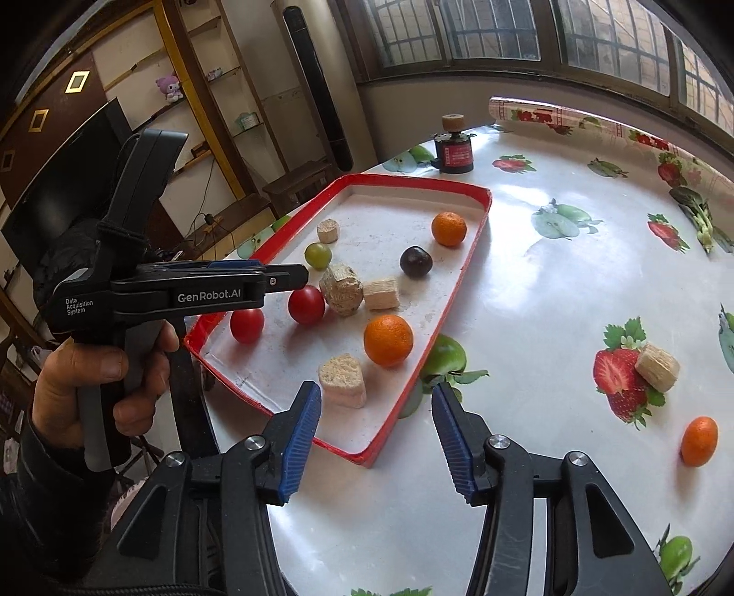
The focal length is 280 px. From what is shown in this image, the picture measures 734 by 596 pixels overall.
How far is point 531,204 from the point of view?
0.956ft

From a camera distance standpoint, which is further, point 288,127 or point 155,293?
point 288,127

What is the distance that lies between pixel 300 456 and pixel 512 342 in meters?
0.166

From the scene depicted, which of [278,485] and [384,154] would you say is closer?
[278,485]

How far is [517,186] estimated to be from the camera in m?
0.325

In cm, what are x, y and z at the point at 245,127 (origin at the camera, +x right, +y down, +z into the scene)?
(-88.4, -129.1, 146.6)

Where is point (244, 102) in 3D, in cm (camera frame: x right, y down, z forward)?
(-90.2, -148.0, 138.4)

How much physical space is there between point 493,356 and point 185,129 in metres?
2.157

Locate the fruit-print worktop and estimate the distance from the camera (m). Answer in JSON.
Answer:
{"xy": [574, 284], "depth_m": 0.204}

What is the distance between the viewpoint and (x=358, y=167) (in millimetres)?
1861

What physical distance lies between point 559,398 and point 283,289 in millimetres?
201

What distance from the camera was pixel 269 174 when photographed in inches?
71.02

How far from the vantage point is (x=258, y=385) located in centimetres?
21.0

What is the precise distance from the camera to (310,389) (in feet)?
0.366

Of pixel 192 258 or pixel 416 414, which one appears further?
pixel 192 258

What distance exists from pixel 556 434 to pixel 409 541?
0.360 feet

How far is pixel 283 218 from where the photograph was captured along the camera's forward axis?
359 mm

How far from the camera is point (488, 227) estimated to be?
27.9 centimetres

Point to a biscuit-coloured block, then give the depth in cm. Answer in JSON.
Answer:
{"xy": [343, 379], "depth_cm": 16.7}
